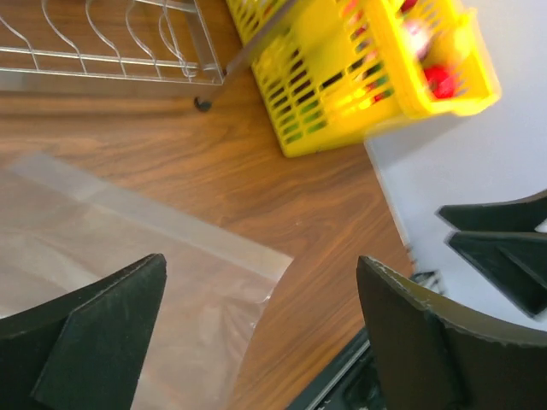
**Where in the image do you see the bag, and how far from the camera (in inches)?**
(128,256), 13.7in

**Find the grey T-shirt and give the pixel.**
I don't see a grey T-shirt.

